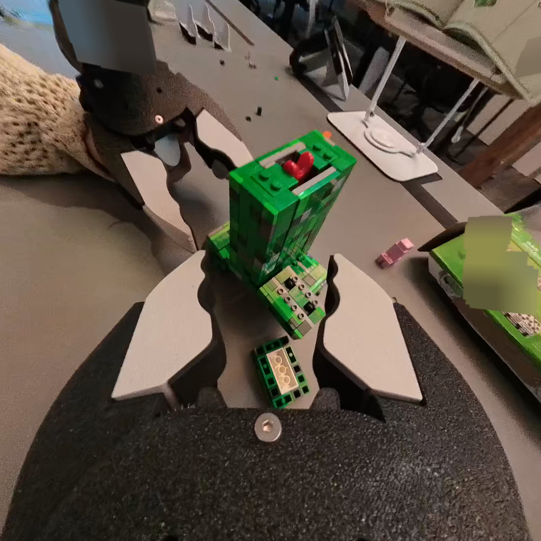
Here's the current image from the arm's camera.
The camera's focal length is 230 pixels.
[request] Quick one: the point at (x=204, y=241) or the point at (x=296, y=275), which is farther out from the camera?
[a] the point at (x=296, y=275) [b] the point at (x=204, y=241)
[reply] [b]
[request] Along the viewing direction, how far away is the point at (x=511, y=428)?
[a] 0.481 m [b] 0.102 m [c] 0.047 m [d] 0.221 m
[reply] [d]
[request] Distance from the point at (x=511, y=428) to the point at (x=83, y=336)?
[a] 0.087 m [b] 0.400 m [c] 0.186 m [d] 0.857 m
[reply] [b]
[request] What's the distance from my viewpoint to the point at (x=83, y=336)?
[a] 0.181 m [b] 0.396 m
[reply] [a]
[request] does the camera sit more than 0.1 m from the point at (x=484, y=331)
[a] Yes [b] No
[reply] [a]
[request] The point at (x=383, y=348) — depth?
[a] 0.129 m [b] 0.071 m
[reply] [b]
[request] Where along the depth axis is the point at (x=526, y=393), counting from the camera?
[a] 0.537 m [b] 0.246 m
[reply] [b]
